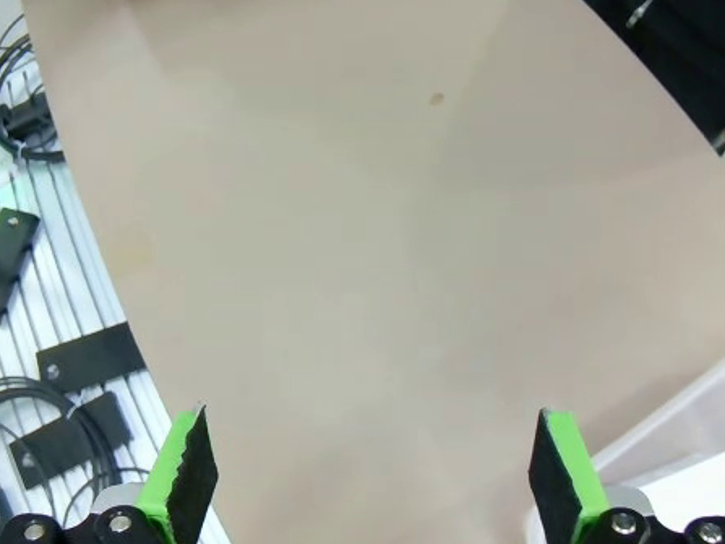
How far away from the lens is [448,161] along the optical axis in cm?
45.9

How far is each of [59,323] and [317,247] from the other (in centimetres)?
26.7

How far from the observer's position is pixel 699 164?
0.451 m

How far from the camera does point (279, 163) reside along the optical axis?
0.466 metres

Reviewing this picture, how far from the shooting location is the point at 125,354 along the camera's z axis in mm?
489

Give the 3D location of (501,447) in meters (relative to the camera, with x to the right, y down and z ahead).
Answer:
(0.097, 0.121, 0.391)

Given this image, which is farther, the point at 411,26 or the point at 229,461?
the point at 411,26

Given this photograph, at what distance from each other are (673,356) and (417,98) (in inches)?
11.45

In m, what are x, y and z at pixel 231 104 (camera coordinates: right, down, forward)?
(-0.112, -0.144, 0.486)

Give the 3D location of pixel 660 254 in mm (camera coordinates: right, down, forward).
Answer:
(237, -13, 430)

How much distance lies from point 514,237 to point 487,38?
0.190 metres

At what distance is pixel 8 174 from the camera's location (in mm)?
565

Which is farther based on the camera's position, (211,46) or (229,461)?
(211,46)

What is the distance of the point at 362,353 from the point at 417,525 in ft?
0.415

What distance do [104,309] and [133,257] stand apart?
93 millimetres

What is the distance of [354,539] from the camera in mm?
373

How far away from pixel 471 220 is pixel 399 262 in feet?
0.211

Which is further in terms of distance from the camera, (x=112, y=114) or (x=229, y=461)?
(x=112, y=114)

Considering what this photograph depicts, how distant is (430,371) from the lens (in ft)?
1.346

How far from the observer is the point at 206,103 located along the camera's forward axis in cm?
48.8

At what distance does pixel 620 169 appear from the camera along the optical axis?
452mm
